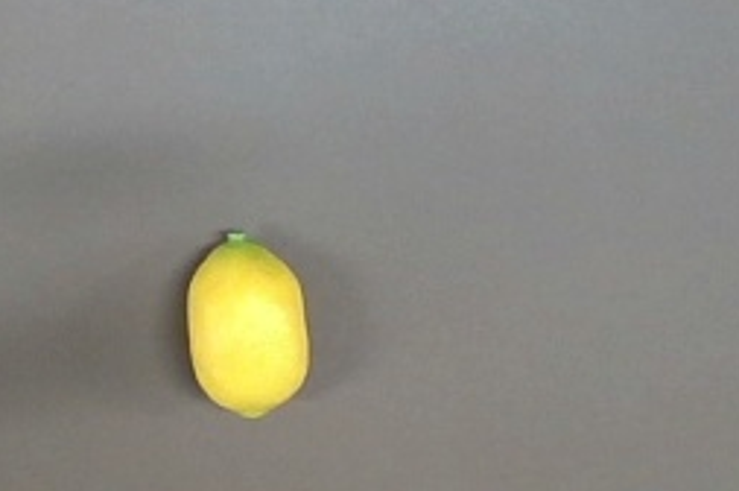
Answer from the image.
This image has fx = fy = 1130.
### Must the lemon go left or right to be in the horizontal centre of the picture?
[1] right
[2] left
1

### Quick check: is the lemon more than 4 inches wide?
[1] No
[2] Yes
1

